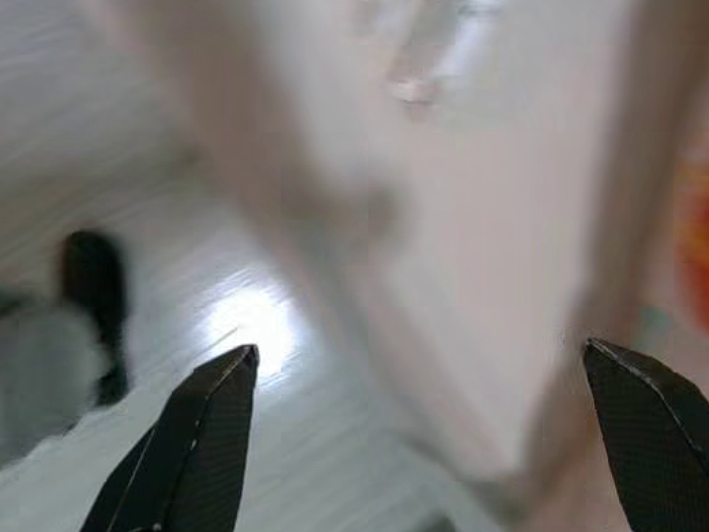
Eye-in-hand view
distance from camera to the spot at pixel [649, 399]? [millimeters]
86 millimeters
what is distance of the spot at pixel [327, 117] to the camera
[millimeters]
235 millimeters
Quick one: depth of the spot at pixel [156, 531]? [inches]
2.6 inches
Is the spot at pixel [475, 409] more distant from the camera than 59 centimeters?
no
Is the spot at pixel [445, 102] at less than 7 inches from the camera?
no
